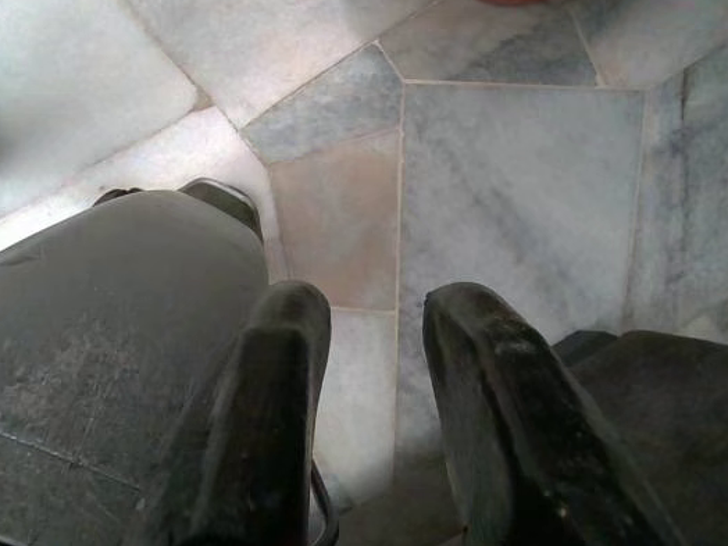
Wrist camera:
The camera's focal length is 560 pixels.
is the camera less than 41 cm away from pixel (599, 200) nope
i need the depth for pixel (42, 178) roughly 55.1 cm
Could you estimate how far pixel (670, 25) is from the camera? roughly 64.1 cm
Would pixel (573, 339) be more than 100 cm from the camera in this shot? nope
